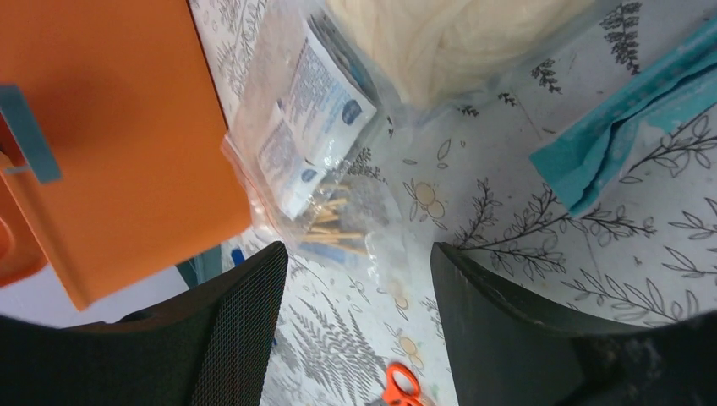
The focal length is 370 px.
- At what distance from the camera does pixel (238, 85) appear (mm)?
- About 231 millimeters.
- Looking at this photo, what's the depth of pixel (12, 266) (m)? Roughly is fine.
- About 0.31 meters.
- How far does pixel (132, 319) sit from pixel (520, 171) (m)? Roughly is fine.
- About 0.11 meters.
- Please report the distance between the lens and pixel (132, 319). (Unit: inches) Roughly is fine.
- About 3 inches.
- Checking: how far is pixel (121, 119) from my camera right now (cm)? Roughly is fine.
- About 22 centimeters.
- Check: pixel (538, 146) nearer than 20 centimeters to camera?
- Yes.
